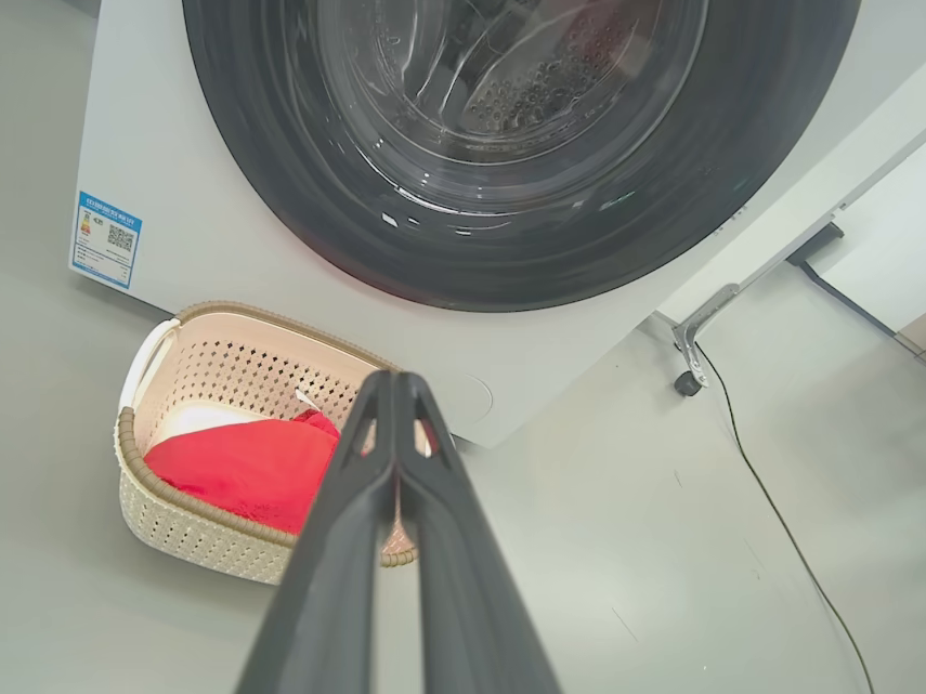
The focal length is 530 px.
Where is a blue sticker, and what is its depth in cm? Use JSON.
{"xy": [105, 226], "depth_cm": 53.1}
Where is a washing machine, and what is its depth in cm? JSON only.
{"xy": [446, 121], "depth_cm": 46.5}
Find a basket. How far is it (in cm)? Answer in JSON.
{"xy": [225, 362], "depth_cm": 52.9}
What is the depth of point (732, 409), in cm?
120.9
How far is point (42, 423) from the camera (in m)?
0.474
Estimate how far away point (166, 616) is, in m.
0.418
